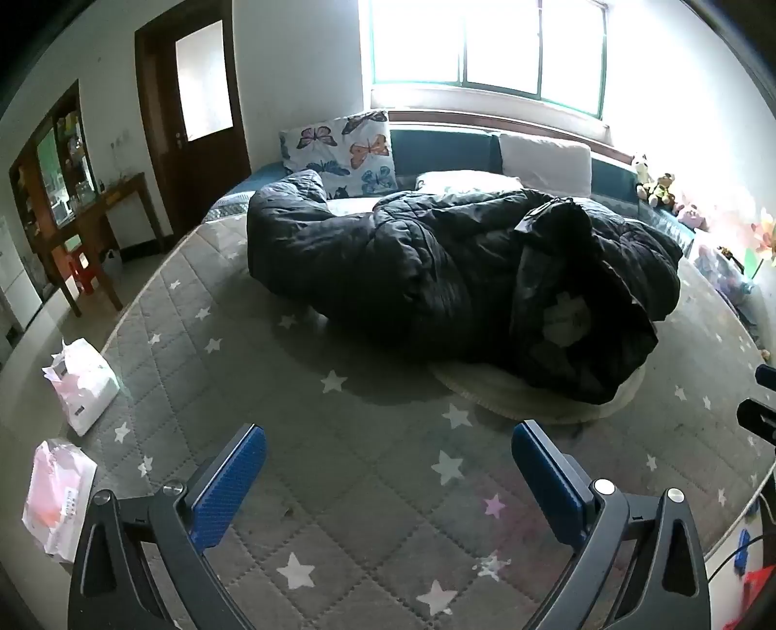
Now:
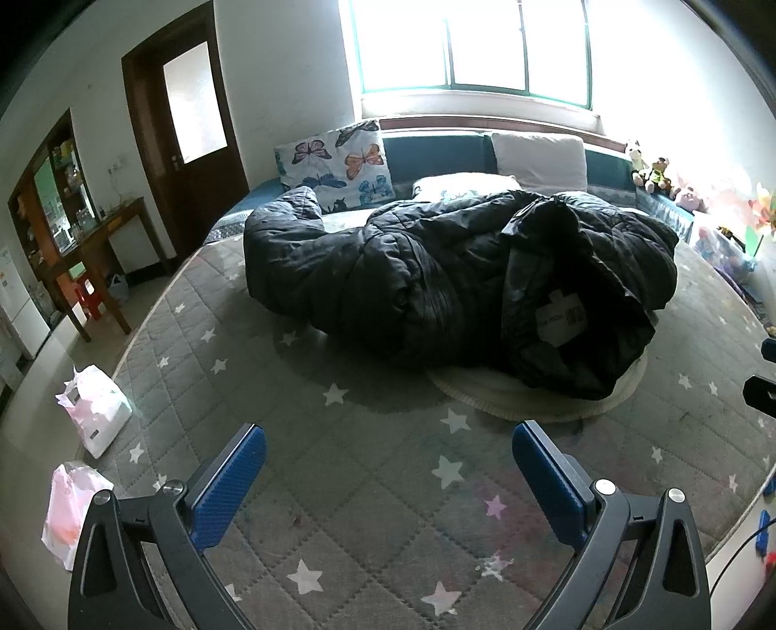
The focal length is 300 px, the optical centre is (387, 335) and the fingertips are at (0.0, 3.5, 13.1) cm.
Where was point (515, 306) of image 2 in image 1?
[525, 304]
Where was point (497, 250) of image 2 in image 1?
[508, 247]
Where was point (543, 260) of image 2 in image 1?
[555, 261]
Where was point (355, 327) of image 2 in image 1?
[360, 314]
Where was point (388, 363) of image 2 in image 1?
[390, 353]
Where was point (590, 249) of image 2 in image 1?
[601, 254]
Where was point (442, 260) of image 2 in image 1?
[453, 253]
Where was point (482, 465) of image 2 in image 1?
[482, 463]
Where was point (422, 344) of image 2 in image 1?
[429, 335]
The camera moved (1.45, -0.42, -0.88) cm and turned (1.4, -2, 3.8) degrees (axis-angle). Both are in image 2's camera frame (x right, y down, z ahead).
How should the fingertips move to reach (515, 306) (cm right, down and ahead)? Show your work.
Same point in image 1: (525, 304)
Lens distortion: too large to triangulate
Depth by eye ≈ 23.7 cm
Right of the camera ≈ 10.8 cm
Down from the camera ≈ -2.5 cm
Offset = (right, down, depth) − fingertips = (10.8, -2.5, 23.7) − (0.0, 3.5, 13.1) = (10.8, -6.0, 10.6) cm
Would closing now pinch that exact spot? no
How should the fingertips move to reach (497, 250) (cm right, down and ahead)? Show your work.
Same point in image 1: (508, 247)
Lens distortion: too large to triangulate
Depth by eye ≈ 28.8 cm
Right of the camera ≈ 11.5 cm
Down from the camera ≈ -8.9 cm
Offset = (right, down, depth) − fingertips = (11.5, -8.9, 28.8) − (0.0, 3.5, 13.1) = (11.5, -12.4, 15.7) cm
Would closing now pinch that exact spot? no
